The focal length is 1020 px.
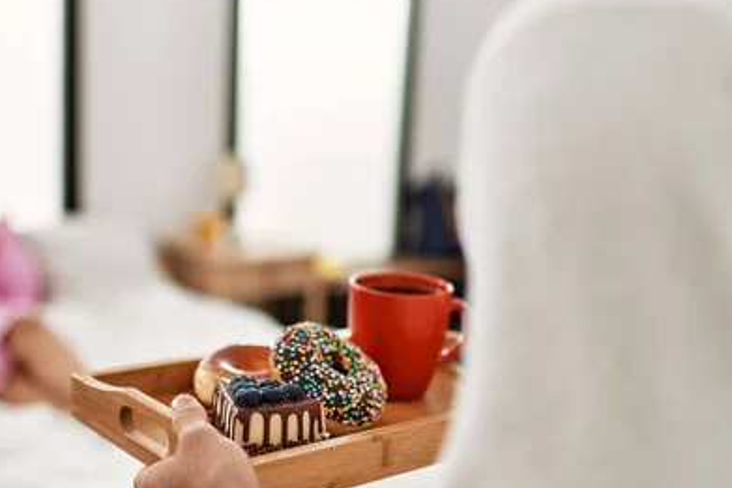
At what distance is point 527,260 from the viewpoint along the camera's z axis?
469 mm

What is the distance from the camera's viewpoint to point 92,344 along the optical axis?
112 inches

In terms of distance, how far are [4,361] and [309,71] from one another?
2080mm

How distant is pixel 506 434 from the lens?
473 millimetres

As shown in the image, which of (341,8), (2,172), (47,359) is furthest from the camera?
(341,8)

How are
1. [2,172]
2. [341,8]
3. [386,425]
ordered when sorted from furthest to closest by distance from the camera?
1. [341,8]
2. [2,172]
3. [386,425]

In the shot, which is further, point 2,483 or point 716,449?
point 2,483

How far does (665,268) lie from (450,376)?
0.62 meters

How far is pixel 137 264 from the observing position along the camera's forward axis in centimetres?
342

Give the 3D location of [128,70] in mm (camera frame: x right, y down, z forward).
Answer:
(-888, -650, 3831)

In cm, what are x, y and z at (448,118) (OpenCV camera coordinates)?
(39, -59, 483)

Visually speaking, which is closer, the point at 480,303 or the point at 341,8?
the point at 480,303

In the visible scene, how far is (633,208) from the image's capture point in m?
0.45

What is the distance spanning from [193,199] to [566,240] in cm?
371

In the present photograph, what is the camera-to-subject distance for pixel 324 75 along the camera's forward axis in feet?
14.6

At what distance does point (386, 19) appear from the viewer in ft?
15.0

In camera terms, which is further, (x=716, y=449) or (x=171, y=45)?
(x=171, y=45)

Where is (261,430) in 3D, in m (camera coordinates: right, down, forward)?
(-0.08, 0.15, 0.79)

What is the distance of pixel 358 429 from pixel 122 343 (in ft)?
6.82

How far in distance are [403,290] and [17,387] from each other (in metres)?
1.96

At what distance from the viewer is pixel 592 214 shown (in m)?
0.46

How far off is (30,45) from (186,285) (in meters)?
1.02

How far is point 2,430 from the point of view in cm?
213
